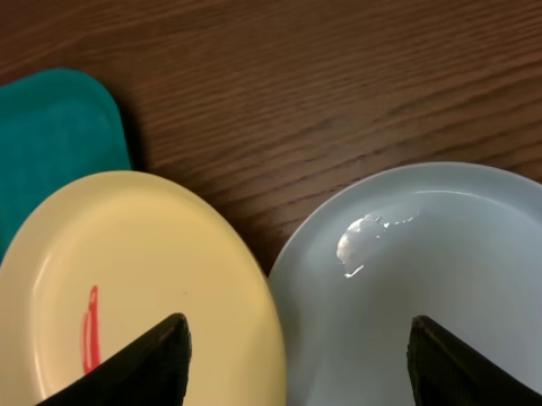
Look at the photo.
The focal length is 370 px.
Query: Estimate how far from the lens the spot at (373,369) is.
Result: Approximately 188 millimetres.
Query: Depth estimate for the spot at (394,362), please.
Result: Somewhere near 185 millimetres.
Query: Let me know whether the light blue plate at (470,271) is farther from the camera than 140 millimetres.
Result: yes
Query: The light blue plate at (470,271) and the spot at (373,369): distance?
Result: About 71 millimetres.
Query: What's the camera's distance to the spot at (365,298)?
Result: Somewhere near 189 millimetres.
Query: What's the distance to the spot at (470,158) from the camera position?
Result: About 187 millimetres.
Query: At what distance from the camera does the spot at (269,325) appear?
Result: It's 187 millimetres away.
